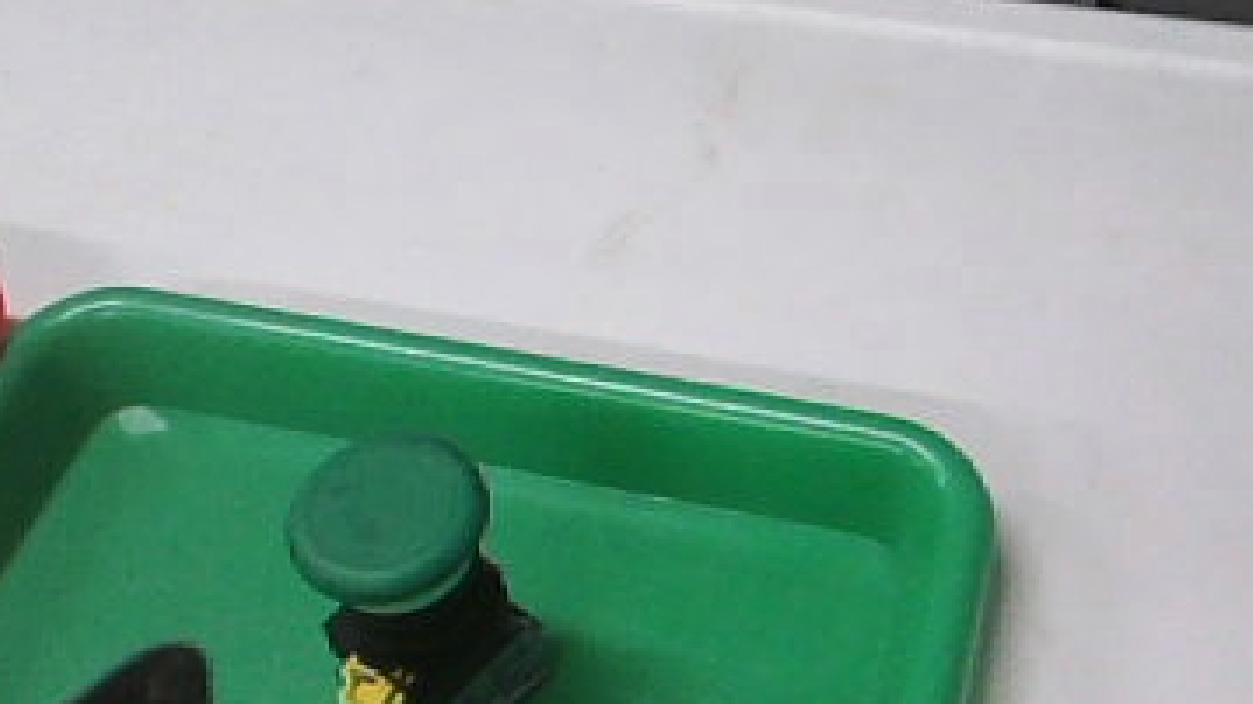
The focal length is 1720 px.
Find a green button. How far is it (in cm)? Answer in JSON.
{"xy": [386, 523], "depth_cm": 33.4}
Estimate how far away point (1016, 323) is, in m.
0.46
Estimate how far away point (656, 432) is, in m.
0.42
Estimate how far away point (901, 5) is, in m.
0.55
